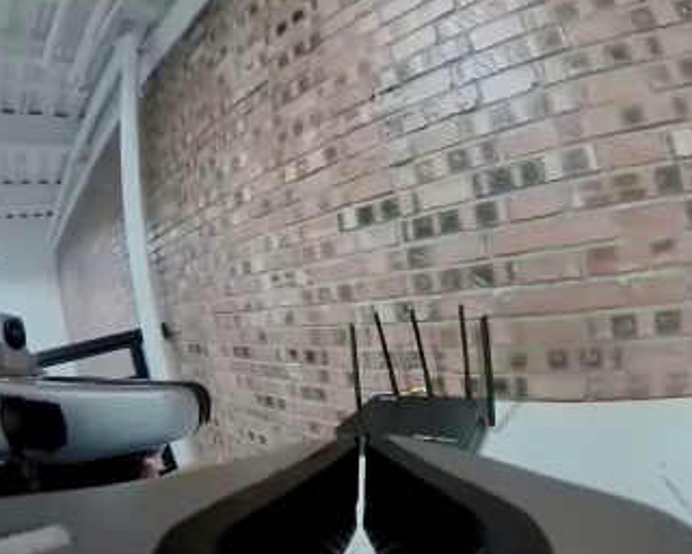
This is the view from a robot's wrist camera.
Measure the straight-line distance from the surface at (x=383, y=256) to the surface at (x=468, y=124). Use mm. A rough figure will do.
Around 341mm.
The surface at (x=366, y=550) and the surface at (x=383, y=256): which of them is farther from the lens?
The surface at (x=383, y=256).
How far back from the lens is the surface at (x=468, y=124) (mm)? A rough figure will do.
Around 588mm.
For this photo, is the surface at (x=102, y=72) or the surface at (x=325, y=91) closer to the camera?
The surface at (x=325, y=91).
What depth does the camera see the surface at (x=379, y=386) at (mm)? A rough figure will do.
Around 804mm.
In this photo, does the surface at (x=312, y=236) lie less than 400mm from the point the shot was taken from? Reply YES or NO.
NO.
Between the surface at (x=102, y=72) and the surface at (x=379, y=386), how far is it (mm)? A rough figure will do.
Around 2369mm.
